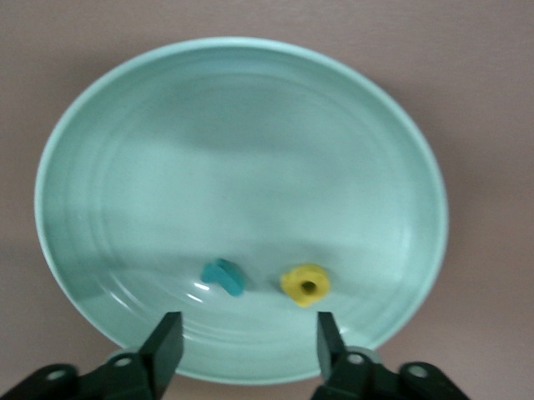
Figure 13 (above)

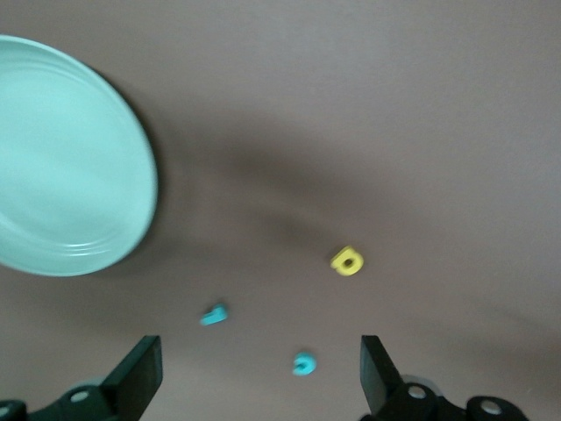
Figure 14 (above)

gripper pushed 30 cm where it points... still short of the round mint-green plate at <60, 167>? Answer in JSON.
{"result": false}
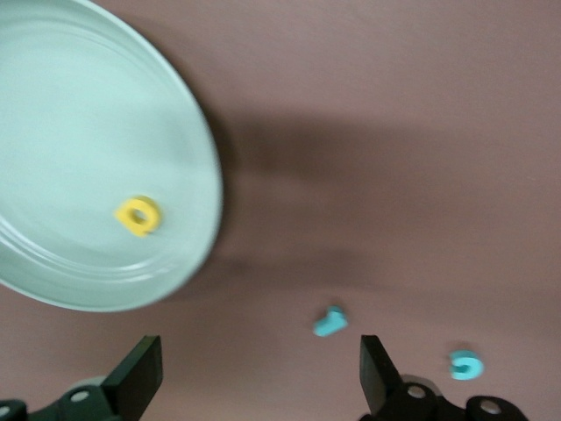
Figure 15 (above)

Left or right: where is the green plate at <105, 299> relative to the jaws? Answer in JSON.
{"result": "left"}
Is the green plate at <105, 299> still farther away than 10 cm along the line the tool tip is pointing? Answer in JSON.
{"result": false}
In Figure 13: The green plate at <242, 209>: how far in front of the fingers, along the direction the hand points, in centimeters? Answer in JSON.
{"result_cm": 1.5}
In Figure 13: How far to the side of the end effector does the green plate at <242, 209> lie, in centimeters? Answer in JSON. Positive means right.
{"right_cm": -0.4}
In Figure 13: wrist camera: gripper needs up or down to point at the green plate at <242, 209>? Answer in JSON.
{"result": "up"}
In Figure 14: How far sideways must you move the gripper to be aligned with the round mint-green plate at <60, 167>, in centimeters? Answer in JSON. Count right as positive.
{"right_cm": -18.7}
